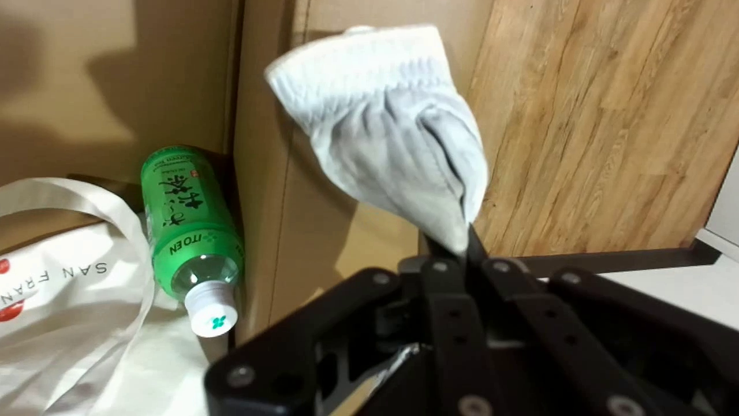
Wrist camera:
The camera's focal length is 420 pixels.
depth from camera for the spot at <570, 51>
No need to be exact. About 111 centimeters
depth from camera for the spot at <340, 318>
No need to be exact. About 10 centimeters
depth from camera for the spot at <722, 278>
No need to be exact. About 161 centimeters
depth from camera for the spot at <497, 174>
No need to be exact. About 121 centimeters
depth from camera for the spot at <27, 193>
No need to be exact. About 35 centimeters
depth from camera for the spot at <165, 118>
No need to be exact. About 40 centimeters
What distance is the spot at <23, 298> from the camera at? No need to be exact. About 38 centimeters
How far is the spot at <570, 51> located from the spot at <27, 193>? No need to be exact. About 118 centimeters
